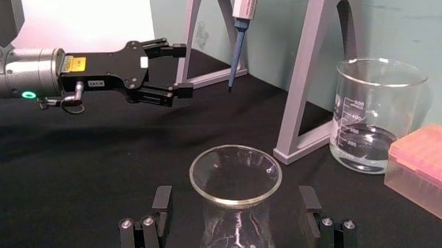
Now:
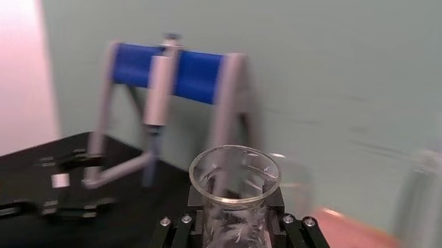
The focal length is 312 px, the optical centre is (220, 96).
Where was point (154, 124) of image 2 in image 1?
[240, 17]
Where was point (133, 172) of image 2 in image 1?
[220, 81]
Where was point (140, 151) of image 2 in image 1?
[229, 65]
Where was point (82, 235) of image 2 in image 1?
[168, 127]
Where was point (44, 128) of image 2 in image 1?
hidden
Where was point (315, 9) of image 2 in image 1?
out of view
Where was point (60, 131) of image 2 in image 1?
hidden
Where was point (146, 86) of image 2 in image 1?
out of view
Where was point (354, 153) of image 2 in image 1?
out of view
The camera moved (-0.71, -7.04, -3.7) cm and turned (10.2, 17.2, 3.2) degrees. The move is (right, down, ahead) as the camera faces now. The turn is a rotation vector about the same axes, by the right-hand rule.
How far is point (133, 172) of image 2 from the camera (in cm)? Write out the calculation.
Match in image 1: (220, 81)
Lens distortion: small
With the camera's turn undone = (220, 81) rotated by (-10.2, -17.2, -3.2) degrees = (124, 141)
Shift in y = 141 − 172 = -31 px
Pixels from centre = 141 − 96 = 45 px
Depth = (focal length × move down − pixels from centre × move ahead) ÷ shift = (312 × (-7.04) − 45 × (-3.7)) ÷ (-31) = (-2196.48 − (-166.5)) ÷ (-31) = -2029.98 ÷ (-31) = 65.5 cm
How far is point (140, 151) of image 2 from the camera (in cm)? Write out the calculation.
Match in image 1: (229, 65)
Lens distortion: small
With the camera's turn undone = (229, 65) rotated by (-10.2, -17.2, -3.2) degrees = (133, 123)
Shift in y = 123 − 151 = -28 px
Pixels from centre = 123 − 96 = 27 px
Depth = (focal length × move down − pixels from centre × move ahead) ÷ shift = (312 × (-7.04) − 27 × (-3.7)) ÷ (-28) = (-2196.48 − (-99.9)) ÷ (-28) = -2096.58 ÷ (-28) = 74.9 cm
